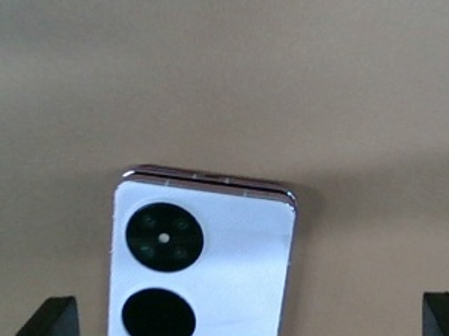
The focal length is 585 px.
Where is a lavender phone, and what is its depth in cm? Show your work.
Location: (202, 267)
Edges: (109, 256), (286, 279)
Span in the image = sqrt((286 - 109)^2 + (279 - 256)^2) = 178 px
Physical span ≈ 7.3 cm
Distance from the camera = focal length * physical span / span in the image = 585 * 7.3 / 178 = 24.0 cm
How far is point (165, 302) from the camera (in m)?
0.242
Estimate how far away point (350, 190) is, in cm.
24.4
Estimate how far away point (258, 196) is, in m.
0.231
